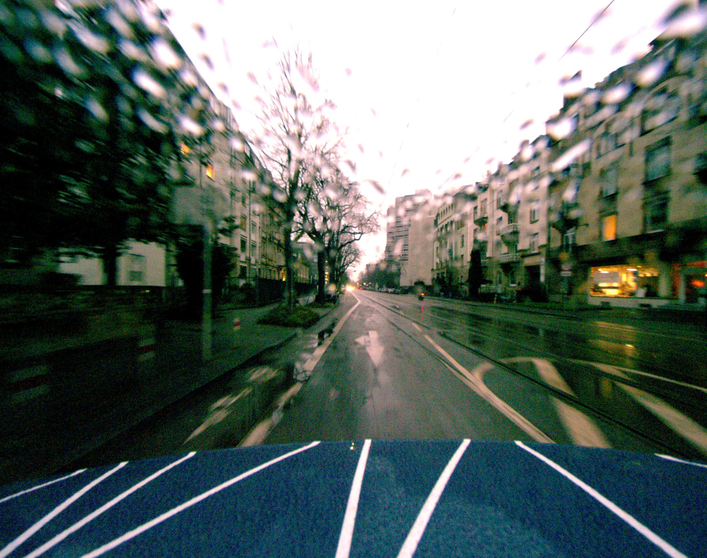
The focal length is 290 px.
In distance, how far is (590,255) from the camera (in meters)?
23.4

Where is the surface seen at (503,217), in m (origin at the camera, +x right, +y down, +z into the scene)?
(19.70, -8.00, 37.74)

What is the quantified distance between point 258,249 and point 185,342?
106ft

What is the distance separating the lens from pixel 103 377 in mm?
5264

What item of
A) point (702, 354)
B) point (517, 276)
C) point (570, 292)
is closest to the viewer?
point (702, 354)

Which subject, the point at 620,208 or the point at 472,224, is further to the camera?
the point at 472,224

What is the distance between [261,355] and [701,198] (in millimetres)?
24491

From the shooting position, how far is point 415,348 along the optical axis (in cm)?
768

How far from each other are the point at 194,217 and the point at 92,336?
4.15 m

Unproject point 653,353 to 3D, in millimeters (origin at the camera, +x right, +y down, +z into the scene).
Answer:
(7592, 1876, 6905)

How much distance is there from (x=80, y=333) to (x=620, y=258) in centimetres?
2804

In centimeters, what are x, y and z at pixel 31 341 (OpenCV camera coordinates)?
(-611, 121, 587)

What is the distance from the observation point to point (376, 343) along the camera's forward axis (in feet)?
28.6

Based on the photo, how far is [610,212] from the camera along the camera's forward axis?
21652mm

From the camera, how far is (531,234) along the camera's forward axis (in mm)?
31469

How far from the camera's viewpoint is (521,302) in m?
27.6

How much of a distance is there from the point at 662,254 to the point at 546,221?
494 inches

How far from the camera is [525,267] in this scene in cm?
3196

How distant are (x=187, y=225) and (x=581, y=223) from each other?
97.3 feet

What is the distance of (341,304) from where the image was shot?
2818 cm

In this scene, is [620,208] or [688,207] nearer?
[688,207]

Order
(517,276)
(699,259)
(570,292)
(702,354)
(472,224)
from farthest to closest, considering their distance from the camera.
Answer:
(472,224) → (517,276) → (570,292) → (699,259) → (702,354)
